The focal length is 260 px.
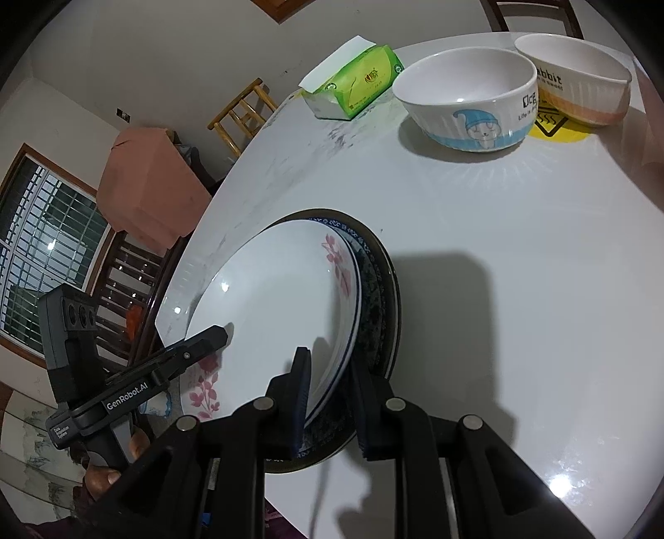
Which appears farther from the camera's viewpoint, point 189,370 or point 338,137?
point 338,137

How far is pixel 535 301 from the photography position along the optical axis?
9.9 centimetres

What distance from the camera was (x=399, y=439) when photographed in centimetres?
6.4

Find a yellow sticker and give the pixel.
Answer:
[552, 125]

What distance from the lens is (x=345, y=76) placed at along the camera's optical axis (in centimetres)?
24.4

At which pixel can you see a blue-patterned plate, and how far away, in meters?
[369,286], 0.132 meters

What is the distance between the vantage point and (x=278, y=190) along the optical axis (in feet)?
1.03

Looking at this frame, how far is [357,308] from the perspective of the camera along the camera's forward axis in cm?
11.7

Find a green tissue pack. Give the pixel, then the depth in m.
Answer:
(357, 83), 0.246 m

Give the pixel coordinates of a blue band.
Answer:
(450, 141)

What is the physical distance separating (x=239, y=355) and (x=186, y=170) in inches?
83.19

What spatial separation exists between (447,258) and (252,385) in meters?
0.15

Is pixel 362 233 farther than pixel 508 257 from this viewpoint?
Yes

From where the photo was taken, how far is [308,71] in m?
0.90

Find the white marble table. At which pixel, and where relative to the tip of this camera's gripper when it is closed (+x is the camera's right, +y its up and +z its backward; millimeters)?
[498,249], offset (96, 58, 8)

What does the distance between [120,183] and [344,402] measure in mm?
2342

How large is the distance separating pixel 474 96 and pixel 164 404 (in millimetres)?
2169

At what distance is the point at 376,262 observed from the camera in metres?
0.14

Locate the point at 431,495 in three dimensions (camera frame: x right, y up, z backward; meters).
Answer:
(0.024, -0.047, -0.040)

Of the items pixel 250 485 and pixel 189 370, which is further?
pixel 189 370

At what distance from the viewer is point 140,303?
6.906 feet

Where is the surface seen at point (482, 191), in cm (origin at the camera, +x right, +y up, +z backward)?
(10.3, 6.4, -14.0)
